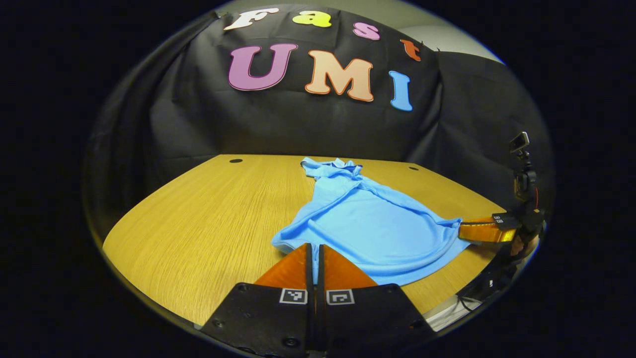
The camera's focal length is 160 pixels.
Which lies at a shorter distance from the camera: the spot at pixel (191, 245) or the spot at pixel (277, 149)? Answer: The spot at pixel (191, 245) sits closer.
In this image, is the spot at pixel (207, 110) over 80 centimetres away from the camera? Answer: no
How far is the spot at pixel (232, 132) from me, looking through this camera? Answer: Maybe 58.7 centimetres.
between the spot at pixel (335, 277) and the spot at pixel (353, 184) which is further from camera Answer: The farther one is the spot at pixel (353, 184).
Is it more than 91 centimetres from the camera to the spot at pixel (337, 142)? Answer: no
